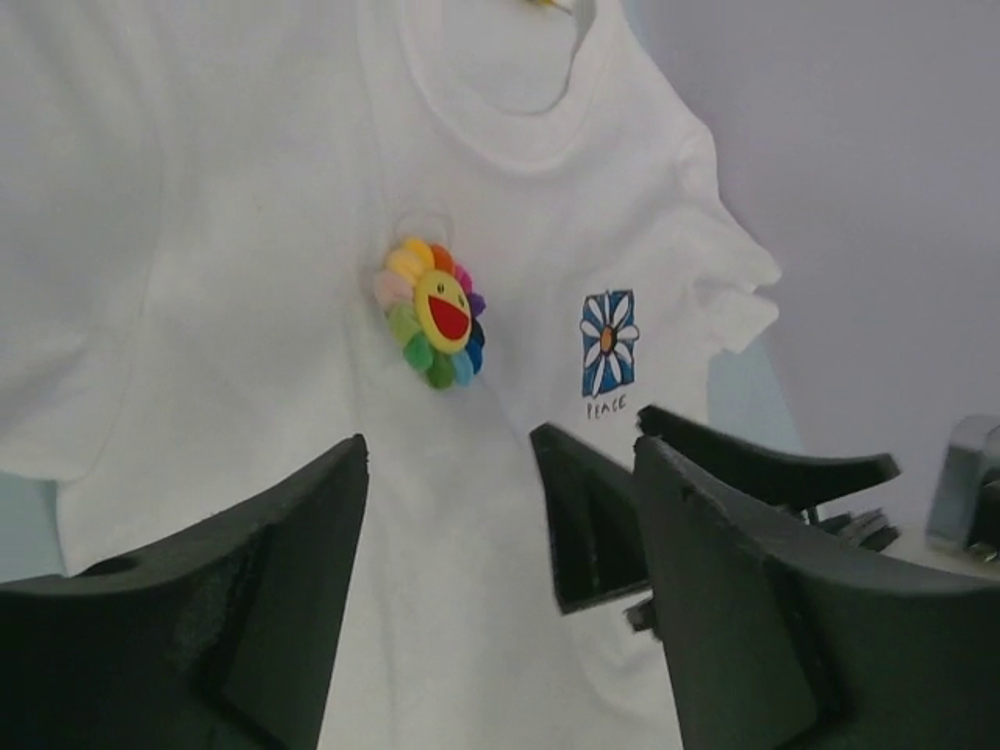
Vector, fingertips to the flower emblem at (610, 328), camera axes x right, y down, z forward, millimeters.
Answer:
[76, -54, 281]
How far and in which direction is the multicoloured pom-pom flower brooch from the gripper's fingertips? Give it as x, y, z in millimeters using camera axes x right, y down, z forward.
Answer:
[-31, -51, 127]
